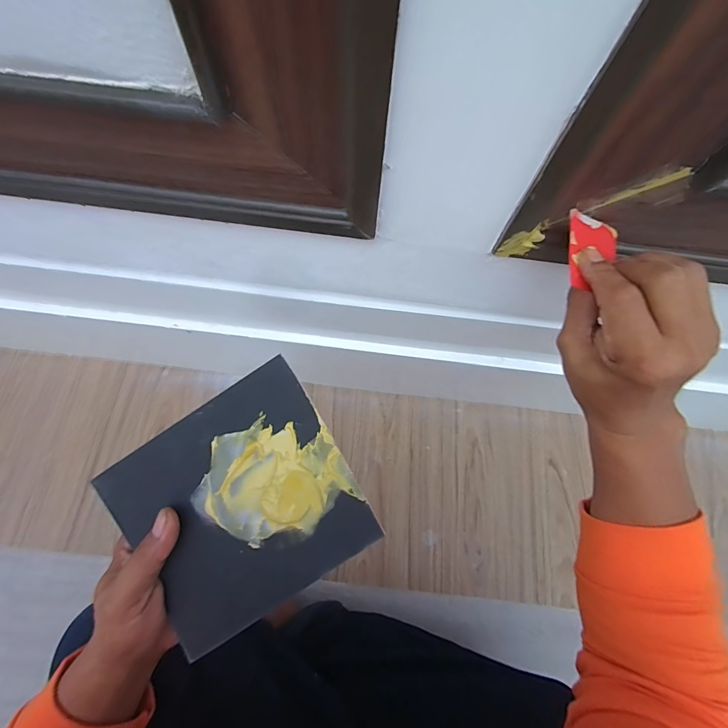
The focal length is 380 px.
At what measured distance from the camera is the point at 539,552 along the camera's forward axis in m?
0.608

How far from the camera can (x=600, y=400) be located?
0.263 m

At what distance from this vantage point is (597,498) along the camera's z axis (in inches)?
12.15

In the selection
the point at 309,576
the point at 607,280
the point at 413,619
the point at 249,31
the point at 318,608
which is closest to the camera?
the point at 249,31

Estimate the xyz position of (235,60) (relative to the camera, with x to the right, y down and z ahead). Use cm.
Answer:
(-6.8, -15.9, 20.0)

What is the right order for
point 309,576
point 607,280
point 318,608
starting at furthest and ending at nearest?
point 318,608
point 309,576
point 607,280

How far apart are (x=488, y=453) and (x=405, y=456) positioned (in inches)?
5.60

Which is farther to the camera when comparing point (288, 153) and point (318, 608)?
point (318, 608)

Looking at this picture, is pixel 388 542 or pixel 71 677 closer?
pixel 71 677

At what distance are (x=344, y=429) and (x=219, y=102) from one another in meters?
0.506

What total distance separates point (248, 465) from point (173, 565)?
0.092 metres

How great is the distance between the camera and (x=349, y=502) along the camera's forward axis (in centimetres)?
27.6

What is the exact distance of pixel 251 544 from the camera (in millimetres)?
277

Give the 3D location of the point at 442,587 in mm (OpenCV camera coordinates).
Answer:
(118, 336, 575)

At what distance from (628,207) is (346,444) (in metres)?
0.492

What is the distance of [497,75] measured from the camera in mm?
190

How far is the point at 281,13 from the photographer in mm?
177

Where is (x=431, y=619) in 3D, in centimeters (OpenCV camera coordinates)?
(9.8, 37.4, 55.9)

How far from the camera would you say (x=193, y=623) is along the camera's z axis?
277mm

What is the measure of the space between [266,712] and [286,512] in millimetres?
311

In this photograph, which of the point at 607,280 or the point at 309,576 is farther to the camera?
the point at 309,576

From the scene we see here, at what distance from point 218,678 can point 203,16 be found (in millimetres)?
572

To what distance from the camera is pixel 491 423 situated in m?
0.664
